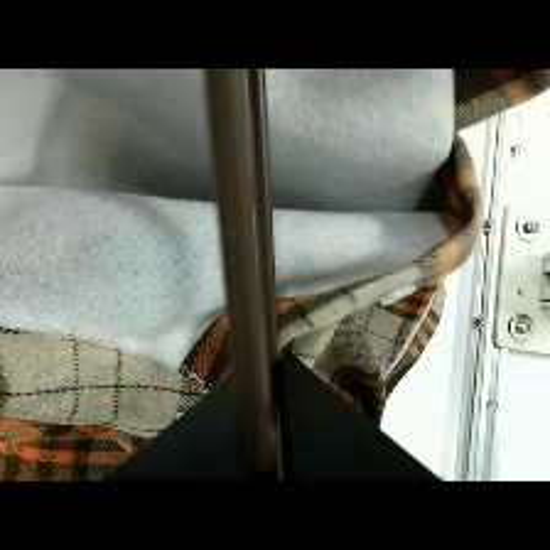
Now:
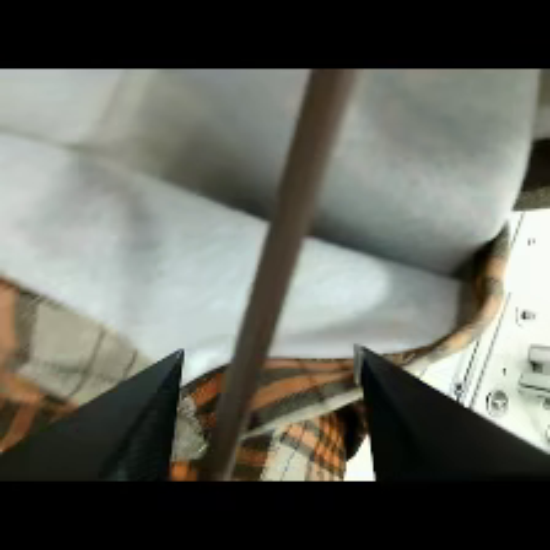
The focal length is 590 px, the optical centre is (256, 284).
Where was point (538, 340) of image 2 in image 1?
[547, 249]
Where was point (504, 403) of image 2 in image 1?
[529, 325]
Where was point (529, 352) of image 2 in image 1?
[542, 264]
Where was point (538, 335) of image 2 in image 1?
[546, 244]
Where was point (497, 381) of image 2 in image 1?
[515, 305]
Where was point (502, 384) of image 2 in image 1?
[521, 306]
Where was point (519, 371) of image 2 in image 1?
[537, 288]
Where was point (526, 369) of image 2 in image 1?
[544, 283]
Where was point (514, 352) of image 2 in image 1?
[525, 269]
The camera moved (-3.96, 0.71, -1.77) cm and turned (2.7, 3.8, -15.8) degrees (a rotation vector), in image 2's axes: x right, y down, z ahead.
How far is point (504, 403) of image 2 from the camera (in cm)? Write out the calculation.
Same point in image 1: (529, 325)
Lens distortion: small
Corrected for the turn = (529, 325) rotated by (-2.7, -3.8, 15.8) degrees = (460, 417)
Disparity in x = 460 - 504 = -44 px
Pixels from centre = 460 - 256 = 204 px
Depth = (focal length · move right - pixels from centre · move ahead) / disparity = (590 · (-3.96) - 204 · (-1.77)) / (-44) = (-2336.4 - (-361.08)) / (-44) = -1975.32 / (-44) = 44.9 cm
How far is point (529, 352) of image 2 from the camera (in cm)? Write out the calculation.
Same point in image 1: (542, 264)
Lens distortion: small
Corrected for the turn = (542, 264) rotated by (-2.7, -3.8, 15.8) degrees = (487, 363)
Disparity in x = 487 - 529 = -42 px
Pixels from centre = 487 - 256 = 231 px
Depth = (focal length · move right - pixels from centre · move ahead) / disparity = (590 · (-3.96) - 231 · (-1.77)) / (-42) = (-2336.4 - (-408.87)) / (-42) = -1927.53 / (-42) = 45.9 cm
